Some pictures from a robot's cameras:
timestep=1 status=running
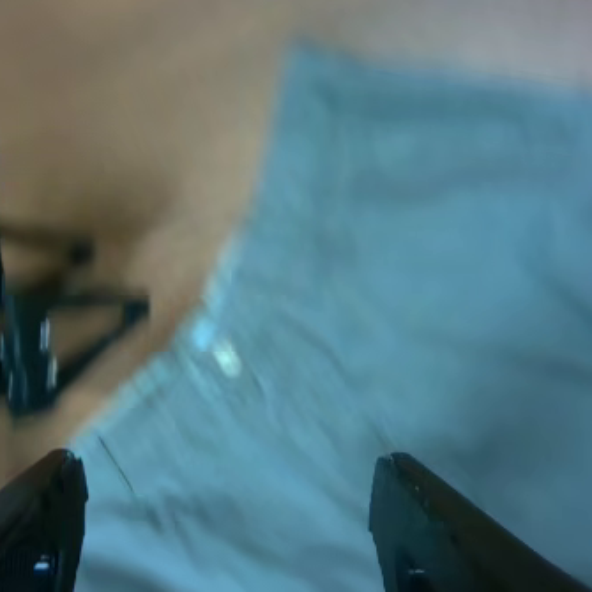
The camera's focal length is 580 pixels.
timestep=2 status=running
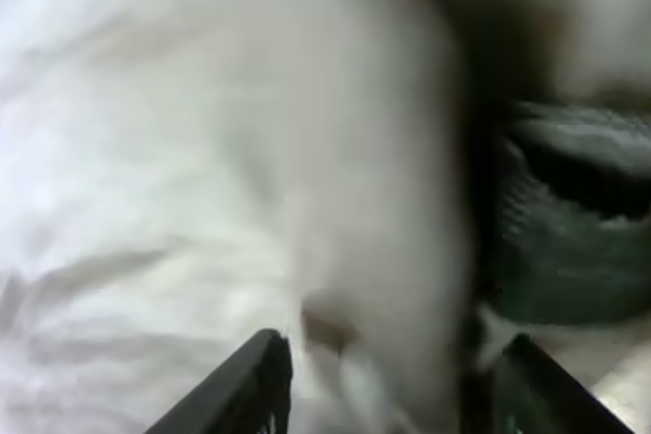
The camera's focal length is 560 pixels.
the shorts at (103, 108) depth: 157 mm
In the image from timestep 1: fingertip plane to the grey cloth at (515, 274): 219 mm
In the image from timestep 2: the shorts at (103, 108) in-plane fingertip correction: 81 mm left, 18 mm up
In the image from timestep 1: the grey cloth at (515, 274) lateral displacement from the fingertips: 160 mm right
